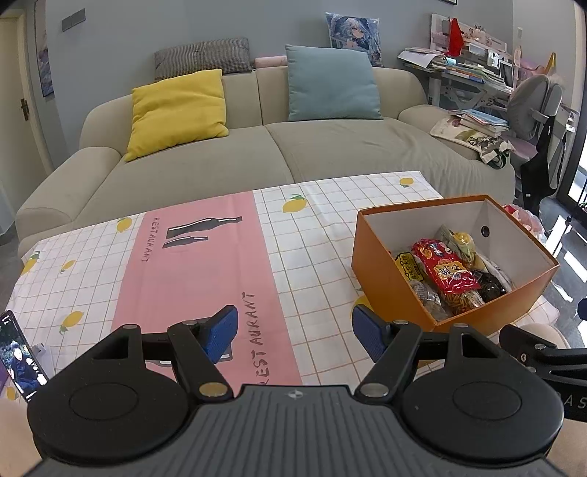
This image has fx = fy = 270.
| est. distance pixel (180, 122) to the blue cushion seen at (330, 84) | 0.683 meters. |
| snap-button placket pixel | Not in frame. |
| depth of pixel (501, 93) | 0.880 meters. |
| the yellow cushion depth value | 0.966 meters. |
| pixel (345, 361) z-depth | 0.330 meters. |
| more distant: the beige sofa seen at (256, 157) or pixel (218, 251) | The beige sofa seen at (256, 157). |
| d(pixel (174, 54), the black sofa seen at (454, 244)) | No black sofa in this image. |
